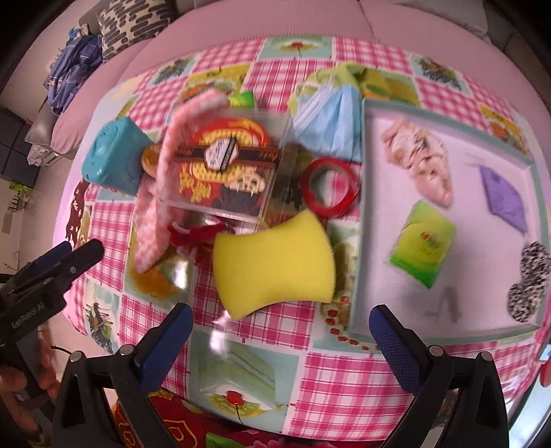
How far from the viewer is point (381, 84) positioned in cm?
20.1

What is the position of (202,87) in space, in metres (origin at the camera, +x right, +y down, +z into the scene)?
(-0.121, -0.244, 0.249)

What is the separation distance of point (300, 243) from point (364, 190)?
6.9 centimetres

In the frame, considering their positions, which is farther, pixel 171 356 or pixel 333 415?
pixel 333 415

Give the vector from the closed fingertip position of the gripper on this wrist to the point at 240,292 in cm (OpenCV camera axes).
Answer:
(-3.2, 0.3, 3.7)

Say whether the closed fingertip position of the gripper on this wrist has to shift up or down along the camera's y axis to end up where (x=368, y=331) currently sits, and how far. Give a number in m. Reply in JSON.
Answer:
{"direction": "down", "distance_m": 0.040}

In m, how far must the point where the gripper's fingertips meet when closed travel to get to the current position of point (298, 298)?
0.033

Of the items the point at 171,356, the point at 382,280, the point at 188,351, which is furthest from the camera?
the point at 188,351

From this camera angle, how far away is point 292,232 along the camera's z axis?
16.3 centimetres

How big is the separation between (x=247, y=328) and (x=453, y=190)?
25.7cm

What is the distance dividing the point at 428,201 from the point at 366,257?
9.0 cm

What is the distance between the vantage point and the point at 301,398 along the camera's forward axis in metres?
0.167

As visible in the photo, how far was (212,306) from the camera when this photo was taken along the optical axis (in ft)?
0.655

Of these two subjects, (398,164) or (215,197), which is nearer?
(215,197)

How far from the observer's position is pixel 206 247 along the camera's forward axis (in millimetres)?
194

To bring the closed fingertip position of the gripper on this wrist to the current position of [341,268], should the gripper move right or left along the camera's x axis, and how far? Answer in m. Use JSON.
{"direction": "right", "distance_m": 0.055}

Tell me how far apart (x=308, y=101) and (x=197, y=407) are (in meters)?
0.368

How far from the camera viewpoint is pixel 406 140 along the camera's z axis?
0.519 feet

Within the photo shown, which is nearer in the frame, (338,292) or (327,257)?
(327,257)

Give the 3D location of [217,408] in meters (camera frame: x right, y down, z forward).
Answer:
(-0.070, 0.186, 0.179)

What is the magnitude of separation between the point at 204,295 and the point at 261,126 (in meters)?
0.168

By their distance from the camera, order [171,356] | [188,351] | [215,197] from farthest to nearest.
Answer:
[188,351] > [215,197] > [171,356]

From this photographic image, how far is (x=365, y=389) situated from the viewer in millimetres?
158

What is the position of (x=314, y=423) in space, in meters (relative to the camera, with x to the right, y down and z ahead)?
(0.037, 0.187, 0.159)

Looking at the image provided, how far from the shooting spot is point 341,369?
6.61 inches

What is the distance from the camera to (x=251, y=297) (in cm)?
16.5

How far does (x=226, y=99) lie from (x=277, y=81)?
0.376ft
